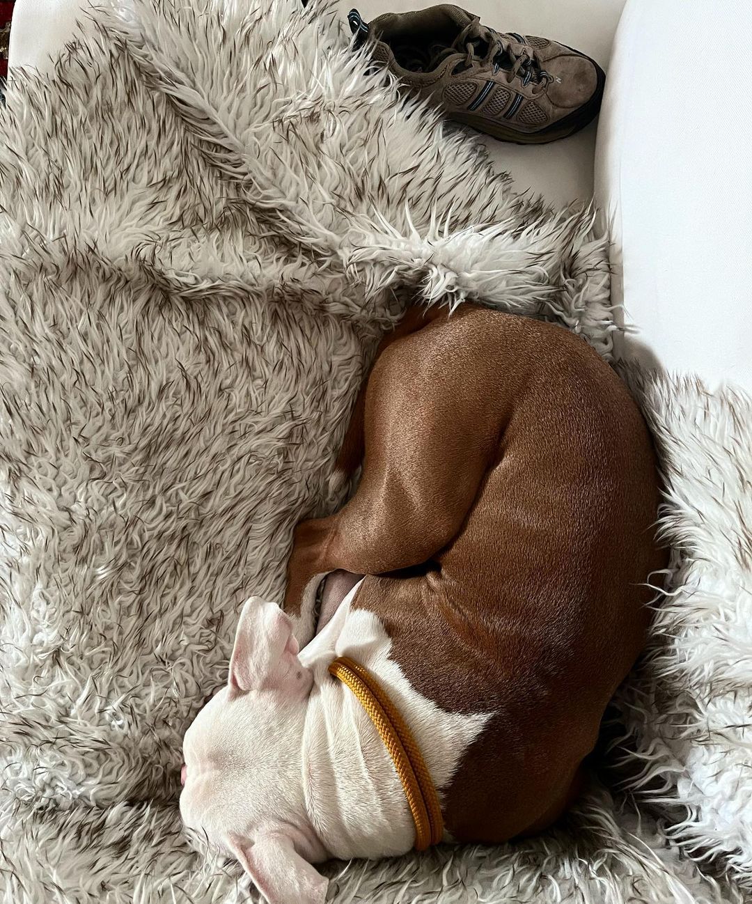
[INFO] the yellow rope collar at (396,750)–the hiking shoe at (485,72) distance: 688 mm
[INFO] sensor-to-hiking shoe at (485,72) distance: 1087 mm
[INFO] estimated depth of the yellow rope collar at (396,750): 923 mm
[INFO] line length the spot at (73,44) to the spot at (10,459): 414 mm
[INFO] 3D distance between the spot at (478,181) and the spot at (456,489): 323 mm
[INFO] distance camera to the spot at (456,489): 980 mm
